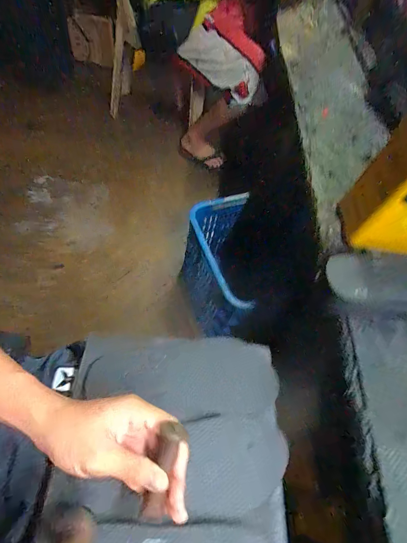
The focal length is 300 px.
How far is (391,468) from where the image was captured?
0.346 metres

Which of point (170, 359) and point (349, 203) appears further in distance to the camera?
point (349, 203)

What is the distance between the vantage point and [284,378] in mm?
434

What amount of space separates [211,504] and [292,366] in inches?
7.87

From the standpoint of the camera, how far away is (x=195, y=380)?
0.396 metres

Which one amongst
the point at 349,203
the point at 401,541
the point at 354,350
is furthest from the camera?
the point at 349,203

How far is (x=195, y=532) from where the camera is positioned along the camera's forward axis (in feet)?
1.050

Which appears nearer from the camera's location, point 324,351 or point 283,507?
point 283,507

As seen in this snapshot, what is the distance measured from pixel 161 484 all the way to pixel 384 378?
31.3 cm

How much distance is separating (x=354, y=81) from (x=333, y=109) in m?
0.122

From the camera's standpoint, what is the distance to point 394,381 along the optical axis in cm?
39.8

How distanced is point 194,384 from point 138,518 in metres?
0.149

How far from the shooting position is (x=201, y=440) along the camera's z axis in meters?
0.364

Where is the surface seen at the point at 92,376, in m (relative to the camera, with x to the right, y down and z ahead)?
(-0.146, 0.138, 0.392)

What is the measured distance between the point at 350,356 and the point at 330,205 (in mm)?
272

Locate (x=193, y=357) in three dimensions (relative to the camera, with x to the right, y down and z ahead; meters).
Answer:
(-0.013, 0.117, 0.408)

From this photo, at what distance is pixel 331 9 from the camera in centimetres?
93.3

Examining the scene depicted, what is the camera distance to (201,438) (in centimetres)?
36.5

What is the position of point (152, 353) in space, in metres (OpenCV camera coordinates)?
(-0.070, 0.113, 0.411)

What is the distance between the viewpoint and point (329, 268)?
1.380ft

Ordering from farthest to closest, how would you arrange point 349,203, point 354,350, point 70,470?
point 349,203, point 354,350, point 70,470

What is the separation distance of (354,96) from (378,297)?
605 mm

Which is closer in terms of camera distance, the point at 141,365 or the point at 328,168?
the point at 141,365
